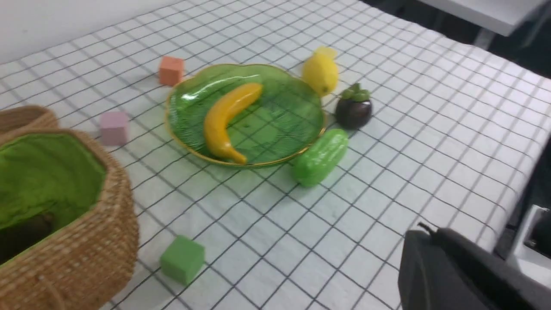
Input: If this photo were turned upside down, would the cucumber show up to the left or right of the small green block at <182, 257>?
1) left
2) right
Output: 1
Input: If a printed copy of the photo were rotated by 180 degrees twice, where would the small green block at <182, 257> be, left or right?
1) right
2) left
Output: 2
Input: With y growing downward, would a filter keeping objects whose y is greater than the y of the small green block at <182, 257> keep the mangosteen?
1) yes
2) no
Output: 2
Input: For which would a laser rangefinder at the camera measure a shorter light flight time: the mangosteen or the small green block at <182, 257>?
1) the small green block
2) the mangosteen
Output: 1
